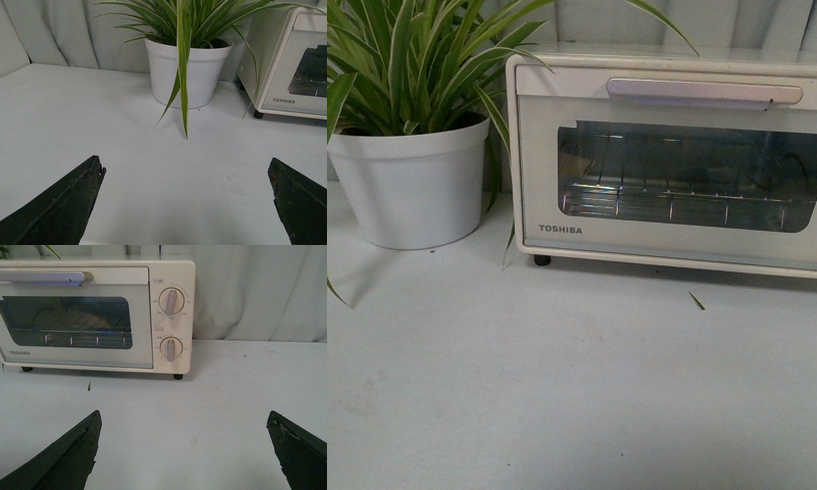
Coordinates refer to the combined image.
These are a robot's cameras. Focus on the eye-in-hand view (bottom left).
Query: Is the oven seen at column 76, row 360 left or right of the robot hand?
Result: left
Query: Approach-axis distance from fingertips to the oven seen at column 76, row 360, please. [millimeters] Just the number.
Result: 254
